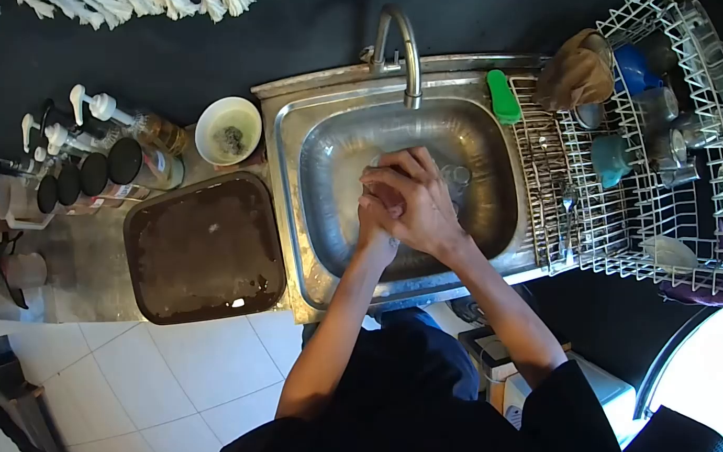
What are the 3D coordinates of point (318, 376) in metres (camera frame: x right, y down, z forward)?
(-0.049, 0.187, 0.363)

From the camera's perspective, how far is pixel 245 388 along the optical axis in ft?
4.48

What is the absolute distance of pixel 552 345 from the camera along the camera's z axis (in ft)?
1.11

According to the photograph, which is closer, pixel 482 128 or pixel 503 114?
pixel 503 114

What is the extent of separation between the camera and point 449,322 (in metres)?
1.32

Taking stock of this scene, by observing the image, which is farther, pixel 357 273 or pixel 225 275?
pixel 225 275

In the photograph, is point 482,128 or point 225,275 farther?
point 482,128

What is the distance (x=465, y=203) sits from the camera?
0.79m

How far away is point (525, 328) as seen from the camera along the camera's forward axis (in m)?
0.35

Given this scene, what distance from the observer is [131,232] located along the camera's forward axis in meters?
0.65

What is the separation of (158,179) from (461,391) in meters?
0.75

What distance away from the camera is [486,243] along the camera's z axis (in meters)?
0.77

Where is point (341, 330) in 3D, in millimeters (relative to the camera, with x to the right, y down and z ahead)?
(-23, 129, 381)

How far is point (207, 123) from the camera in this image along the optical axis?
626 mm

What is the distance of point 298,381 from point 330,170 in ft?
1.66

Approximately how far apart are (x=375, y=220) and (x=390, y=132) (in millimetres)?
438

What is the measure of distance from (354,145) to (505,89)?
1.281ft

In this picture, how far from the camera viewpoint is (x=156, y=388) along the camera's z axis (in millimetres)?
1376

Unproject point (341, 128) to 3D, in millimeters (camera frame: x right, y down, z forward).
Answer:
(-44, -222, 704)

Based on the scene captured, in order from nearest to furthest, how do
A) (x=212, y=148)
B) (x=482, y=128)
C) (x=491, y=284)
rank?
1. (x=491, y=284)
2. (x=212, y=148)
3. (x=482, y=128)

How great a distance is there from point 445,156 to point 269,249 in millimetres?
502

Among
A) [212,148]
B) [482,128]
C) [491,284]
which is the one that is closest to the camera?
[491,284]

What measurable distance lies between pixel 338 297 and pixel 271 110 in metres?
0.45
